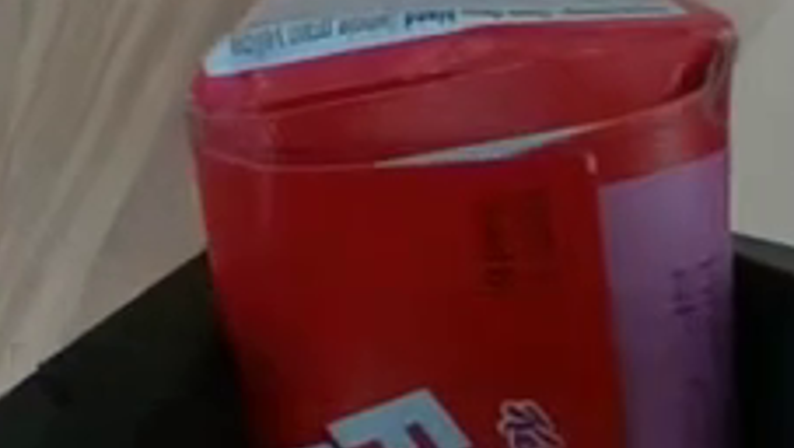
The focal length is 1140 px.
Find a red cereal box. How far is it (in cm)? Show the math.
Location: (473, 362)
Edge pixels: (231, 347), (729, 308)
Span in the image = √((729 − 231)² + (347 − 308)²) = 500 px
Physical span ≈ 3.7 cm
Depth = focal length × physical span / span in the image = 1140 × 3.7 / 500 = 8.4 cm
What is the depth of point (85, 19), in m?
0.17
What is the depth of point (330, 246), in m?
0.08
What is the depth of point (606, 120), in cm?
7.7
